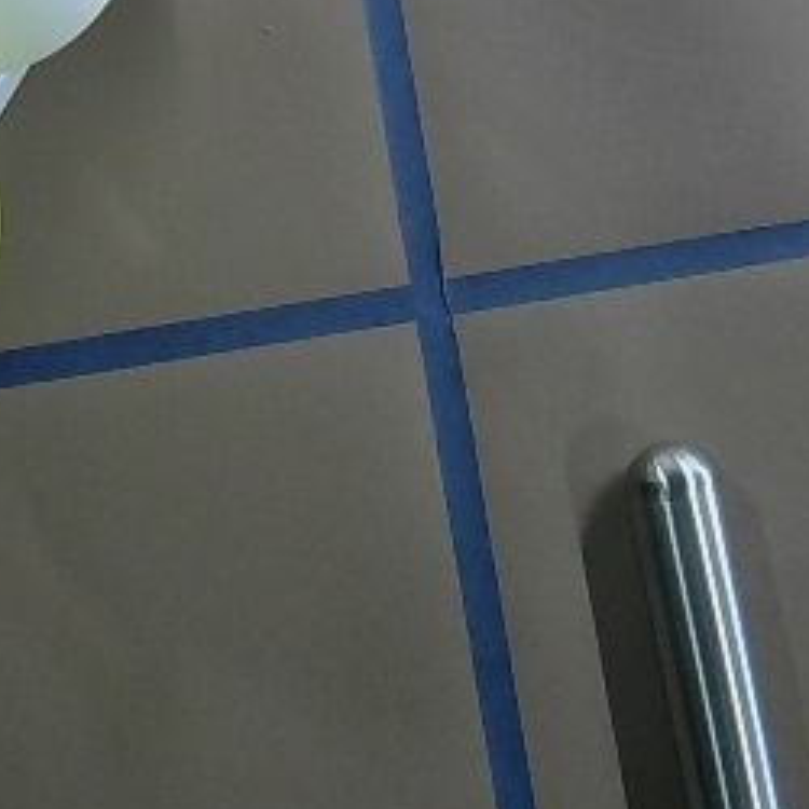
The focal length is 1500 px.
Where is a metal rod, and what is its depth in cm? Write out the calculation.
Location: (703, 632)
Edge pixels: (689, 764), (769, 749)
Apparent size = sqrt((769 - 689)^2 + (764 - 749)^2) = 81 px
Physical size: about 2.0 cm
Distance = focal length * physical size / apparent size = 1500 * 2.0 / 81 = 37.0 cm
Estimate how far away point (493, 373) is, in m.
0.395
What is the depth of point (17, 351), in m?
0.397
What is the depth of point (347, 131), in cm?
39.9
